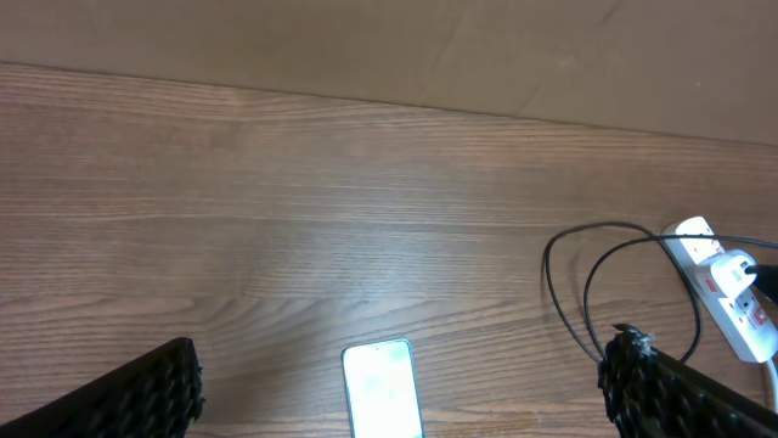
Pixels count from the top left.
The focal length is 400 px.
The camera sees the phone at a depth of 42.2 cm.
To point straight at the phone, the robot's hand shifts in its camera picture down.
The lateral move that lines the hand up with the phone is 0.6 cm left.
